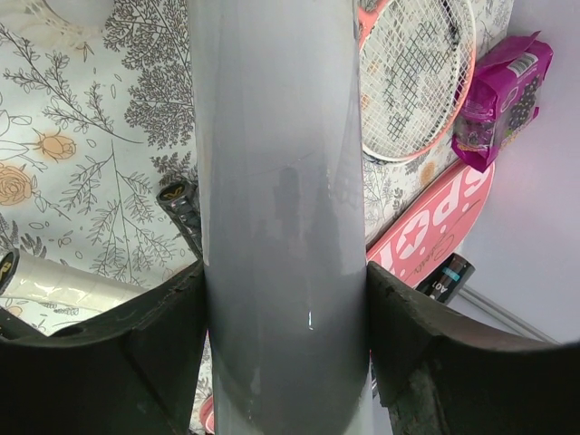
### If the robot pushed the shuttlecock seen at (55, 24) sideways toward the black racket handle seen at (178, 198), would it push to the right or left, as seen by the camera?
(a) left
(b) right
b

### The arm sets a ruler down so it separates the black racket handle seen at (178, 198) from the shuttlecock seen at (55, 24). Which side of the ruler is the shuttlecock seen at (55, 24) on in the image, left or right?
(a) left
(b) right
a

